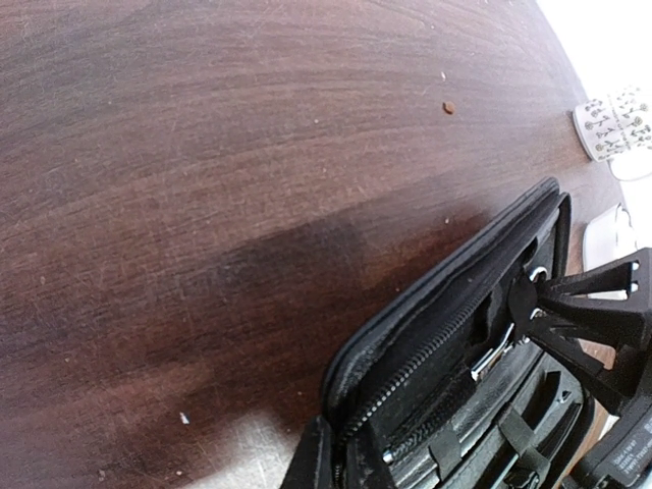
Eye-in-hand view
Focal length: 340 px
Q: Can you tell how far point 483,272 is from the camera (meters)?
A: From the lens, point 483,272 is about 0.131 meters away.
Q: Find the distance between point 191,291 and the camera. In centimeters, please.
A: The camera is separated from point 191,291 by 11.3 centimeters.
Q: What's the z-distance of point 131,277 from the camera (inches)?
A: Point 131,277 lies at roughly 4.1 inches from the camera.
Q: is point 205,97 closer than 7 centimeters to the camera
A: No
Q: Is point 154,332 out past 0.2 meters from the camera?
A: No
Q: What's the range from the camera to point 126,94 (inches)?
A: Point 126,94 lies at roughly 4.3 inches from the camera.
